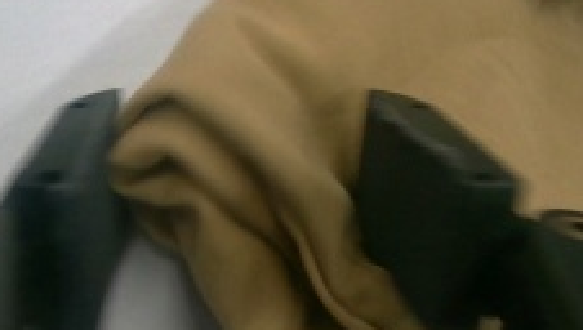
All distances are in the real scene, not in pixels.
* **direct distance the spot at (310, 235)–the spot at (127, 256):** 3.2 cm
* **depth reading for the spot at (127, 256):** 9.3 cm
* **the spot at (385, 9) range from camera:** 12.9 cm
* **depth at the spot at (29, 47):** 10.7 cm
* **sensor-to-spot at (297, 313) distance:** 9.7 cm
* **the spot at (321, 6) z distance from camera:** 11.8 cm
